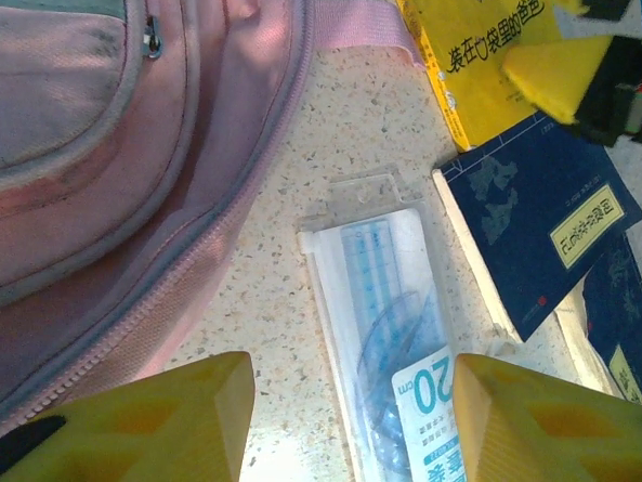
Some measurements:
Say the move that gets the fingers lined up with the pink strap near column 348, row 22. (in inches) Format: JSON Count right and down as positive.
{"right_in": -0.2, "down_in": -2.6}
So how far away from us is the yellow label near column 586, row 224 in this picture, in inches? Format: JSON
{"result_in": 13.3}
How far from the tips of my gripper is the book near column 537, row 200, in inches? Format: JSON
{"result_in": 10.4}
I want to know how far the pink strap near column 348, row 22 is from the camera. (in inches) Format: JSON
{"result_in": 9.1}
